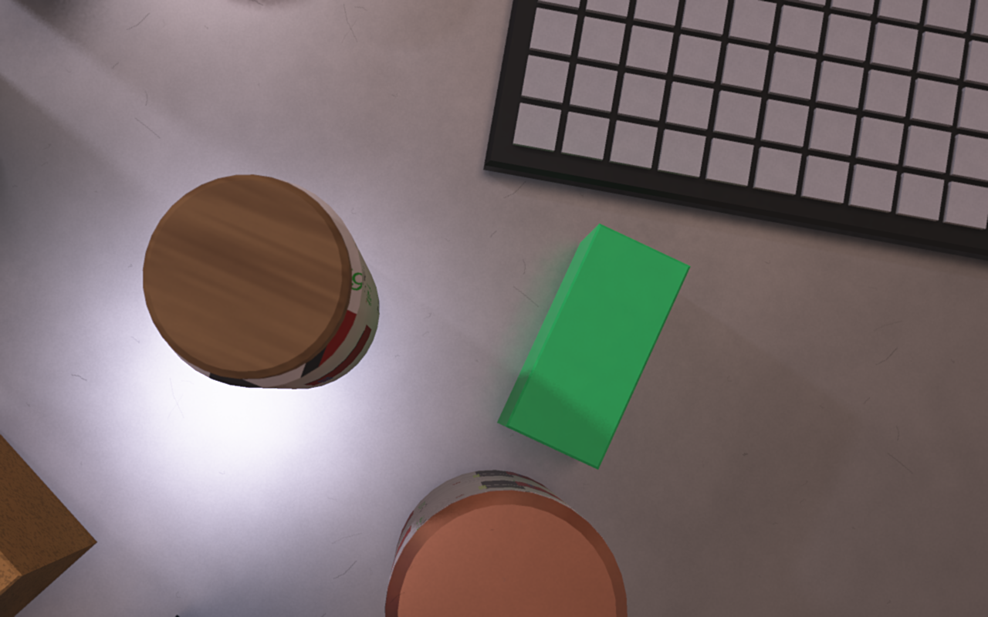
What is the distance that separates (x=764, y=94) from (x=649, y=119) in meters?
0.047

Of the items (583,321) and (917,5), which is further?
(917,5)

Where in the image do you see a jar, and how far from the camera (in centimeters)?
(260, 285), 34.4 centimeters

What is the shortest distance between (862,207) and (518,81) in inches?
5.61

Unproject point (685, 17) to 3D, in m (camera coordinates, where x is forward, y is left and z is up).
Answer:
(0.489, -0.074, 0.113)

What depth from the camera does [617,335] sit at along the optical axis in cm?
43.8

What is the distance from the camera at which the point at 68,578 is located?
1.575 ft

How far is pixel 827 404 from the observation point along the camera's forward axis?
0.499 meters

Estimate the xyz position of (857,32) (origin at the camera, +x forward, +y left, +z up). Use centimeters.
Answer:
(49.2, -14.2, 10.8)

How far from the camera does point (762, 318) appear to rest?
1.641 feet

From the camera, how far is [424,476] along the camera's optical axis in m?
0.489

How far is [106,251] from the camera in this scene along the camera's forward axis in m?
0.489

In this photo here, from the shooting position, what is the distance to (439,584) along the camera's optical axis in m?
0.378

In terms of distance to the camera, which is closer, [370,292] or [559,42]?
[370,292]

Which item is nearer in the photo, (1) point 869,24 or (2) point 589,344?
(2) point 589,344

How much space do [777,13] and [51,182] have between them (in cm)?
29.2

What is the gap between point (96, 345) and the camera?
1.596 ft

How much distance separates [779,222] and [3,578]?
0.311 meters
